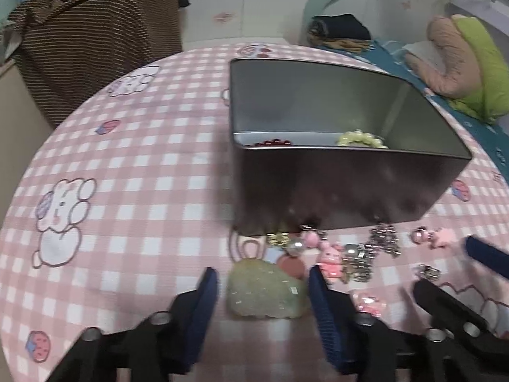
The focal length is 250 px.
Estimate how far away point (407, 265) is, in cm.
14.1
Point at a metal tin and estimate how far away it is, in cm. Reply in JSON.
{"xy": [343, 180], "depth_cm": 11.2}
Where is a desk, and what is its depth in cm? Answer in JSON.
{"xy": [125, 191], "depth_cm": 15.7}
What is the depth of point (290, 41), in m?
1.30
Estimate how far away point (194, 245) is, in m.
0.14
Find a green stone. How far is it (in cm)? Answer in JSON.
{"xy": [264, 295], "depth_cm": 11.8}
